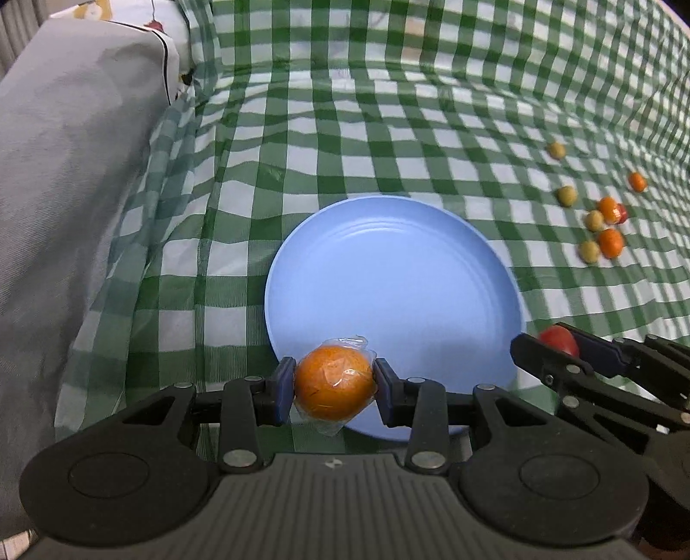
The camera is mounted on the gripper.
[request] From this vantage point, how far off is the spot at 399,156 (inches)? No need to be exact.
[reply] 13 inches
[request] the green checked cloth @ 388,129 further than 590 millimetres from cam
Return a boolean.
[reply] false
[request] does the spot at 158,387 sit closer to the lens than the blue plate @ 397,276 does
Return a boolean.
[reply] true
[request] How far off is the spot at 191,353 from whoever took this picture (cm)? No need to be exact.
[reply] 21 centimetres
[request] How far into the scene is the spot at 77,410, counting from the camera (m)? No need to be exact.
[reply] 0.15 metres
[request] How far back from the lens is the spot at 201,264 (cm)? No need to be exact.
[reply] 24 centimetres
